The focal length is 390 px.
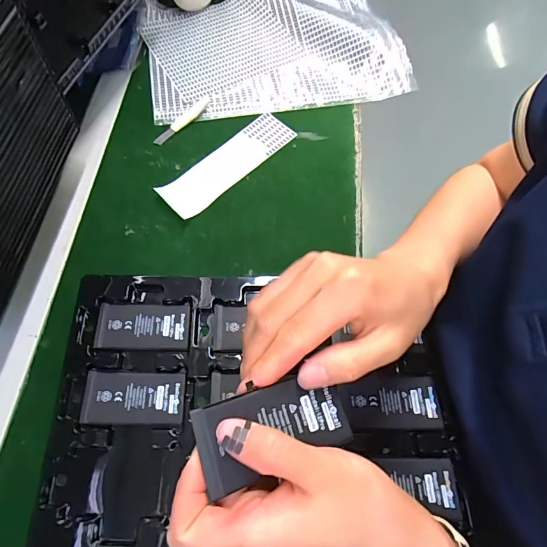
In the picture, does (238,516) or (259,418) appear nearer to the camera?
(238,516)

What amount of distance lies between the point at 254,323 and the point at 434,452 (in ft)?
0.67

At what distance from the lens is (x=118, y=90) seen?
1.546 feet

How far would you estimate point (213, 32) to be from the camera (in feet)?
1.75

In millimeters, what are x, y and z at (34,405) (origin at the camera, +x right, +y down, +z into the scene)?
(-209, 115, 321)

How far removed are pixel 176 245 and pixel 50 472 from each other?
0.741 feet

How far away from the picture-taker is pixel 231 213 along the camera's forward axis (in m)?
0.42

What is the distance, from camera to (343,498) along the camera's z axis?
0.20 metres

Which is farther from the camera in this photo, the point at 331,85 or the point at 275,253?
the point at 331,85

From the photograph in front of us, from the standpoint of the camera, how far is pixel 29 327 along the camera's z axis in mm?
344

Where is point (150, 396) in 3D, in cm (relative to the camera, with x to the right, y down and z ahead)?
(-10.7, 10.6, 32.8)

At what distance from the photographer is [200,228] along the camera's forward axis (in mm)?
403

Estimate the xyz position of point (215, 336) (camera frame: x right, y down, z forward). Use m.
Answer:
(-0.056, 0.058, 0.356)

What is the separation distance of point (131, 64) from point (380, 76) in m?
0.33

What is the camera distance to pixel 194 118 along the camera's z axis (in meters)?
0.47

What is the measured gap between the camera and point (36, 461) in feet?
1.00

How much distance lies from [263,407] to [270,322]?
0.05 meters

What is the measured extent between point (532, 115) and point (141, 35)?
1.564 feet

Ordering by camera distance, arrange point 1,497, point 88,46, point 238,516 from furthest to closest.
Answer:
point 88,46 → point 1,497 → point 238,516

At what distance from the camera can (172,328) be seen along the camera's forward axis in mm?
354

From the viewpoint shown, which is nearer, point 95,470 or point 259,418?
point 259,418

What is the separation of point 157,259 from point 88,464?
19.0 cm

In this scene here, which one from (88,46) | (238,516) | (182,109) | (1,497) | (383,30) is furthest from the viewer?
(383,30)
